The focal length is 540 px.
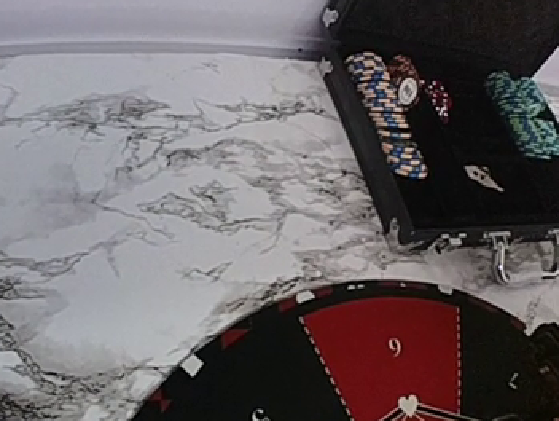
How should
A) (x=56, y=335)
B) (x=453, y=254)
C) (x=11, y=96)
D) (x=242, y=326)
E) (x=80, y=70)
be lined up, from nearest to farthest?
1. (x=56, y=335)
2. (x=242, y=326)
3. (x=11, y=96)
4. (x=80, y=70)
5. (x=453, y=254)

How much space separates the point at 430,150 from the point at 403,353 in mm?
194

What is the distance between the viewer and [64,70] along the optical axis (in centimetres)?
40.7

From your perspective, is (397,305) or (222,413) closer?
(222,413)

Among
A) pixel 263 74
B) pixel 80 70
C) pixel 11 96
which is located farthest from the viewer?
pixel 263 74

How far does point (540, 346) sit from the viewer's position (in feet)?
0.932

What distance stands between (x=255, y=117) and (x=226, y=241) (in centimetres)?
12.6

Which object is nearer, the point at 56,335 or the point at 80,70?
the point at 56,335

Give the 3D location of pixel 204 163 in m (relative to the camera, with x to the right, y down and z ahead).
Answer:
(-0.056, -0.036, 0.403)

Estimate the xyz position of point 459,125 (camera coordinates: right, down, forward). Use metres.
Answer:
(0.184, -0.087, 0.526)

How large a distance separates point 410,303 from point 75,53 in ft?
1.111

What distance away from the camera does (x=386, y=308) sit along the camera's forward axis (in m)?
0.388

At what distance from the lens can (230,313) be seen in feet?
1.130

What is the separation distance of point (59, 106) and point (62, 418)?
0.236m

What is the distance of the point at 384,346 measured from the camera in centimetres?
37.0

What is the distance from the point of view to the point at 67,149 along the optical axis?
1.207 ft

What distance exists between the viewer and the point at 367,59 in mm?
480

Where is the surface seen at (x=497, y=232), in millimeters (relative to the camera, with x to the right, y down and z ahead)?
(187, 16, 437)

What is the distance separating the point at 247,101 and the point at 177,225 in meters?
0.144

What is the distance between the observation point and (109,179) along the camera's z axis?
36.7cm

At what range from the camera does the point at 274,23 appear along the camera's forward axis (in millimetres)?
493

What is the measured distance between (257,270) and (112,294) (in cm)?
10.1
